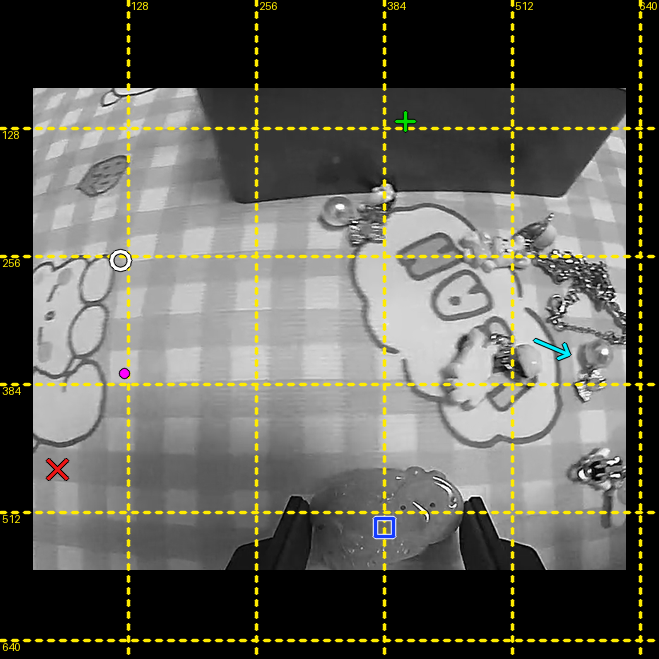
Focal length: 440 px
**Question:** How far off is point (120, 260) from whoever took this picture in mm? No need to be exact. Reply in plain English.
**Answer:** From the viewpoint of this photo, point (120, 260) is 158 mm away.

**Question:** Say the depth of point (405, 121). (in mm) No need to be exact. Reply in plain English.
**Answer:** The z-distance from the camera to point (405, 121) is 125 mm.

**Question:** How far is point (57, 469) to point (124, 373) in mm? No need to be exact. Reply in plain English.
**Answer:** The estimated distance from point (124, 373) to point (57, 469) is 46 mm.

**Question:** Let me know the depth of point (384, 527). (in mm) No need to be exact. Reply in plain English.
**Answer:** The distance between the lens and point (384, 527) is 103 mm.

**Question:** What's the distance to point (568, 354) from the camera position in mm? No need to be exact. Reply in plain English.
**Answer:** Point (568, 354) has a depth from the camera of 141 mm.

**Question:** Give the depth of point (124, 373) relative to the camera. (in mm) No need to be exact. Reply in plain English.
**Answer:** In this image, the depth of point (124, 373) is roughly 144 mm.

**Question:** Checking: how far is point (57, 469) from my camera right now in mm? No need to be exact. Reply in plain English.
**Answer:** The camera is separated from point (57, 469) by 133 mm.

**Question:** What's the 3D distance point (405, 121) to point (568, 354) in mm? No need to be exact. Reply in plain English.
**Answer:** Measured in 3D, the distance from point (405, 121) to point (568, 354) is 99 mm.

